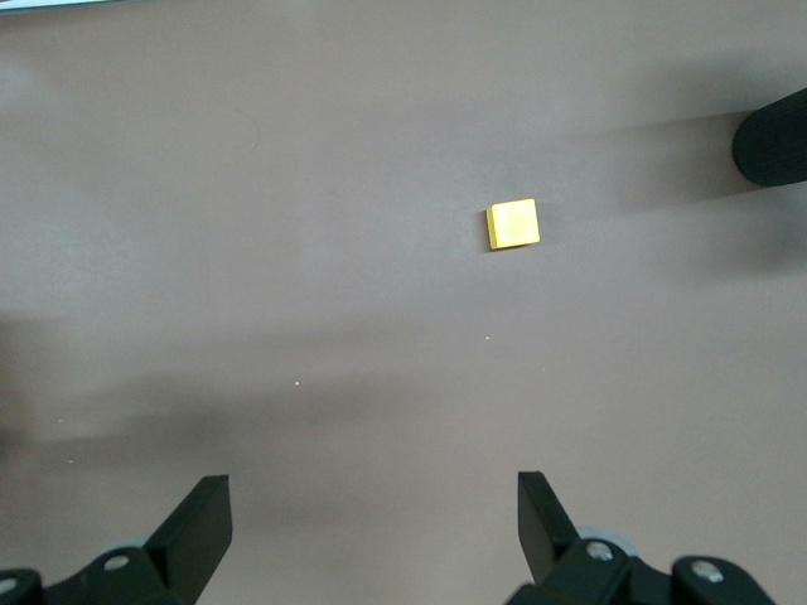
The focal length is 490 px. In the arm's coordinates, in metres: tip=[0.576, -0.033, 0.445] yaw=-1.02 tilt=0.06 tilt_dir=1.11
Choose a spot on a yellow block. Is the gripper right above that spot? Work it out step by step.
Yellow block: pixel (511, 219)
Where the gripper would land: (406, 329)
Offset right in the picture ≈ 0.122 m
Offset up in the picture ≈ 0.127 m
Picture right, in the arm's axes = (cos(yaw), sin(yaw)) = (cos(-1.02), sin(-1.02)) = (0.523, -0.852)
Picture up, in the arm's axes = (-sin(yaw), cos(yaw)) = (0.852, 0.523)
Move = offset right × picture right + offset up × picture up = 0.122 × (0.523, -0.852) + 0.127 × (0.852, 0.523) = (0.172, -0.038) m
Goal = tip + move = (0.576, -0.033) + (0.172, -0.038) = (0.748, -0.071) m
Length of the move = √(0.172² + (-0.038)²) = 0.176 m
Lined up (within 0.02 m)? 0.176 ≥ 0.02, so no
